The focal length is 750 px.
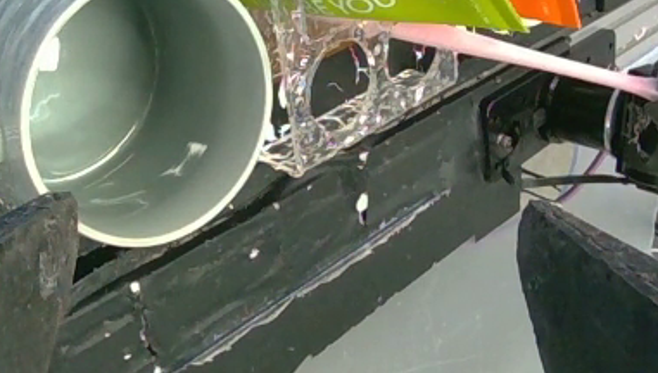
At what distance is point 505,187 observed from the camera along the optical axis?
2.020ft

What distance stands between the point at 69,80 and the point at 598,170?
515 millimetres

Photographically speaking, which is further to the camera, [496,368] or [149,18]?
[496,368]

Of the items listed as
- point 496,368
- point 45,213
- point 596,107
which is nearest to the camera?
point 45,213

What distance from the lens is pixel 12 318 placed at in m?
0.117

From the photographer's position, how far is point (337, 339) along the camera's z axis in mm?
511

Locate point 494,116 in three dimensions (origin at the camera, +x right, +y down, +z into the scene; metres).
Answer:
(0.125, -0.054, 0.568)

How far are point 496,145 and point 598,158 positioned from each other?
0.125 meters

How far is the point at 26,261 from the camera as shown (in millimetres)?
123

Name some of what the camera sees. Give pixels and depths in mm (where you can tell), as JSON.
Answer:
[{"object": "thin pinkish toothbrush", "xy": [522, 54]}, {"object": "grey mug", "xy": [107, 88], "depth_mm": 301}]

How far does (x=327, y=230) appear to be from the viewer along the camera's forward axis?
0.478 meters

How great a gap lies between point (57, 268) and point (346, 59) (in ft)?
0.630

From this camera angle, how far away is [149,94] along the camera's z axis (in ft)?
1.014

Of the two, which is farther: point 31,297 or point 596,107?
point 596,107

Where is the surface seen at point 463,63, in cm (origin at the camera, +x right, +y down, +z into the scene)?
(9.6, -8.9, 53.2)

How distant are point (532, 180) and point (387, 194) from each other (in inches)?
6.79

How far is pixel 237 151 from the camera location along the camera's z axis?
10.47 inches

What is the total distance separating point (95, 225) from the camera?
0.230 meters
